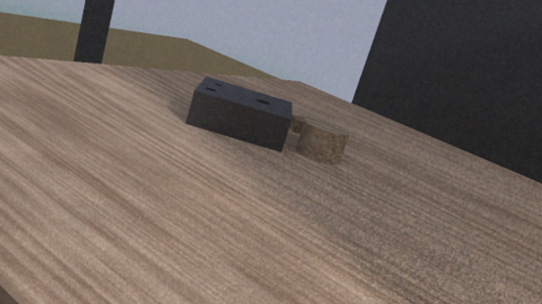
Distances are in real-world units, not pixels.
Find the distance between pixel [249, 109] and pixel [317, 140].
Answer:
0.059 m.
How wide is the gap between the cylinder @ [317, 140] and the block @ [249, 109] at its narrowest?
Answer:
0.012 m.
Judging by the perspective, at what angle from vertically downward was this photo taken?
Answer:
75 deg.
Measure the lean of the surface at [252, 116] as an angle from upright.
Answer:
0 deg.
